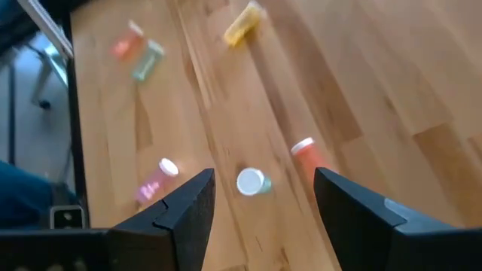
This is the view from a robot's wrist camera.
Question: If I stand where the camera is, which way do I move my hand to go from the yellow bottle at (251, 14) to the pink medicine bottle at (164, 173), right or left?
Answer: Left

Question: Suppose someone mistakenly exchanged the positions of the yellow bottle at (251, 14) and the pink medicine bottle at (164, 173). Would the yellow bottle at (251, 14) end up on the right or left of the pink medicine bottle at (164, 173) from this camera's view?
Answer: Left

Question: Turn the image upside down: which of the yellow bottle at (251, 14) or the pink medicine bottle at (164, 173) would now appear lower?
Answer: The yellow bottle

